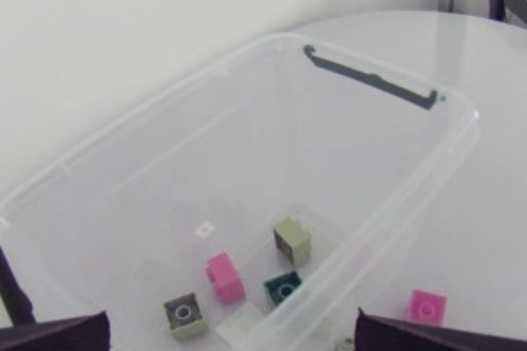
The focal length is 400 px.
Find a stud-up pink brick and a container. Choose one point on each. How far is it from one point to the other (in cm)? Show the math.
Stud-up pink brick: at (225, 282), depth ~ 33.7 cm
Container: at (308, 136), depth ~ 36.2 cm
Gap across the image ~ 15.1 cm
Depth gap = 36.2 - 33.7 = 2.5 cm
Total distance = sqrt(gap across the image**2 + depth gap**2) = sqrt(15.1**2 + 2.5**2) = 15.3 cm
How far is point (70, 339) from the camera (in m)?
0.08
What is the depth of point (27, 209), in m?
0.24
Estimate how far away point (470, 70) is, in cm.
54.6
